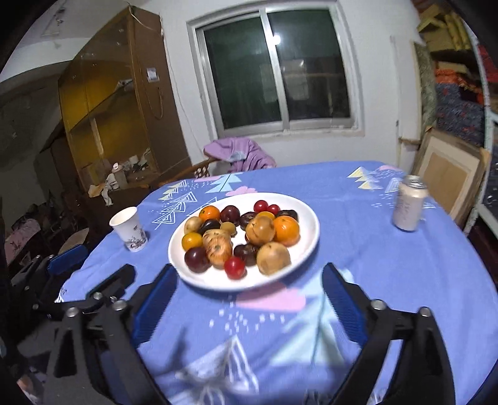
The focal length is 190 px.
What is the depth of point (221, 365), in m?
0.161
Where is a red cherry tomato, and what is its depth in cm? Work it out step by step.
Position in the image: (234, 266)
Edges: (230, 257), (240, 278)
Size in the image = √((240 - 230)² + (278 - 257)²) = 23 px
Physical size ≈ 3.2 cm
Depth = focal length · physical size / size in the image = 190 · 3.2 / 23 = 26.4 cm
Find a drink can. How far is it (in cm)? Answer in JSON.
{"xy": [412, 190], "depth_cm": 23.5}
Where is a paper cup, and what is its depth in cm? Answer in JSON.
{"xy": [125, 222], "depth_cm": 33.3}
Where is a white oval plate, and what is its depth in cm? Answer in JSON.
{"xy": [213, 279], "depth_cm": 26.8}
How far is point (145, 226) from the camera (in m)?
0.464
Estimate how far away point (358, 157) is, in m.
1.224
